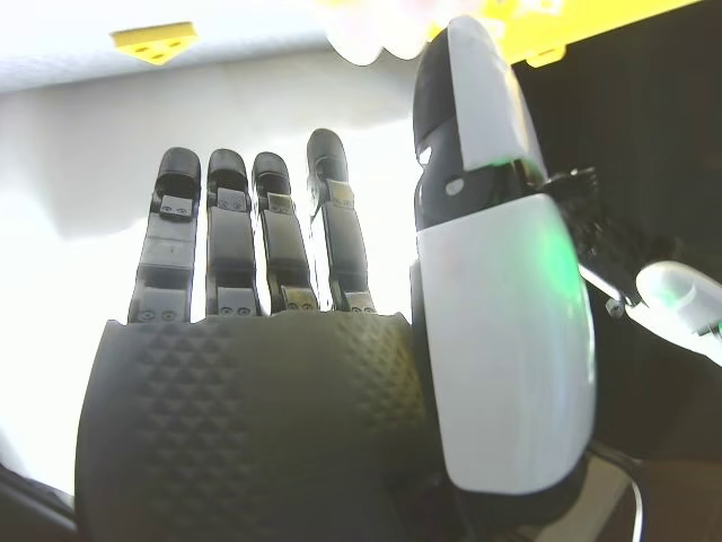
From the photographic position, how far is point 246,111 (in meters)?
0.359

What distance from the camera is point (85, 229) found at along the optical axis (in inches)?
12.16

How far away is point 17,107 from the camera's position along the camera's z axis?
0.273 meters

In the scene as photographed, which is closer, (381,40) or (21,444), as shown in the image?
(381,40)

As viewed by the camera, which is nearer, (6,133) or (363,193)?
(6,133)

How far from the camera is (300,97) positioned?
0.381 m

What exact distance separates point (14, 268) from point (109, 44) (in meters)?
0.202

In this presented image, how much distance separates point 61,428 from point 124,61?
323 mm

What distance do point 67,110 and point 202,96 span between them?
11.3 cm

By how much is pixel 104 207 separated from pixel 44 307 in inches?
4.01

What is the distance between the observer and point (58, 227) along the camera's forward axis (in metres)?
0.300

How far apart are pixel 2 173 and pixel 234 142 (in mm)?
190

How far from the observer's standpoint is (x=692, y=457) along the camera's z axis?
0.766m

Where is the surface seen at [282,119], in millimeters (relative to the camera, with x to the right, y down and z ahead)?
(-87, -172, 375)

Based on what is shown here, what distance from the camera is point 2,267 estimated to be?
11.22 inches

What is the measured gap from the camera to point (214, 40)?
0.287 meters

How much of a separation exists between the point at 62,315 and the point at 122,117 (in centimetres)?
18.5

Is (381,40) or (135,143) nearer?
(381,40)

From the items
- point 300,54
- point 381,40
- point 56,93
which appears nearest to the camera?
point 381,40

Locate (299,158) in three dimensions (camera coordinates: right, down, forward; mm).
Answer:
(-70, -132, 384)

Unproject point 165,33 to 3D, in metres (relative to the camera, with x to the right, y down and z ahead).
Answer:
(-0.136, -0.169, 0.234)

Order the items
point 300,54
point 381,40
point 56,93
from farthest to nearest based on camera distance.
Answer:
point 300,54, point 56,93, point 381,40

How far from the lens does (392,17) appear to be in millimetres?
197
